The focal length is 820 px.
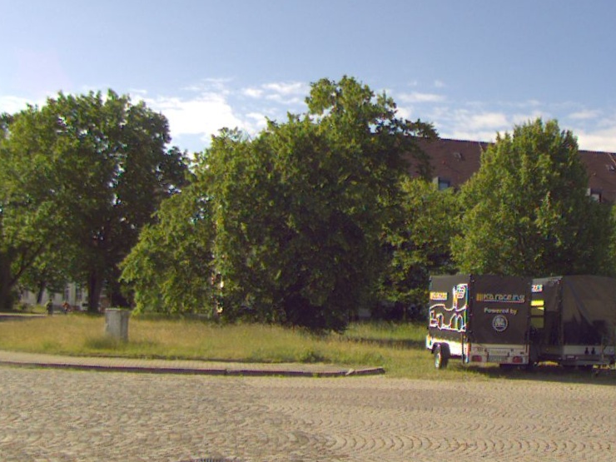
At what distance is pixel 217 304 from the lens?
42.4 meters

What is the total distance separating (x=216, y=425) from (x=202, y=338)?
1219cm

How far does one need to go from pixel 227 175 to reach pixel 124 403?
88.2ft

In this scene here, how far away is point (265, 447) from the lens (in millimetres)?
8319

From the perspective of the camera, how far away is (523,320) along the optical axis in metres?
19.3

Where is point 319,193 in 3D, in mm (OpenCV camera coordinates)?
(535, -1664, 38682)

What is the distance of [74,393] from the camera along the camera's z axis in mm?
12331

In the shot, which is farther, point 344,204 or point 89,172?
point 89,172

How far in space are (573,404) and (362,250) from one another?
84.0 feet

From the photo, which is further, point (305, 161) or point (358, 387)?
point (305, 161)

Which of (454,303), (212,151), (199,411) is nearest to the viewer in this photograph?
(199,411)

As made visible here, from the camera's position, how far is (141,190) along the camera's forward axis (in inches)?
2526

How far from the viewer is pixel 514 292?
19.4 metres

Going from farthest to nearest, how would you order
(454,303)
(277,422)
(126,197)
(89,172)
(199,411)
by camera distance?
(126,197) > (89,172) > (454,303) > (199,411) > (277,422)

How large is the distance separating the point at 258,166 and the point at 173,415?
28425 mm

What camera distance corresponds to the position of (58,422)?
31.5ft

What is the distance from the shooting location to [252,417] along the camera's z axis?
1025cm

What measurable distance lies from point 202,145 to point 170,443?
37409 mm

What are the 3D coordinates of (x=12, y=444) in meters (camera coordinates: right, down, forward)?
(-2.94, 2.04, 8.11)

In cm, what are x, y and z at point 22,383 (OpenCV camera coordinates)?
(-466, 240, 1339)

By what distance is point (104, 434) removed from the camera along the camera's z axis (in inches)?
348

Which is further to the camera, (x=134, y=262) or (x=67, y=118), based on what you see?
(x=67, y=118)

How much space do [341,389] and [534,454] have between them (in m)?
6.16
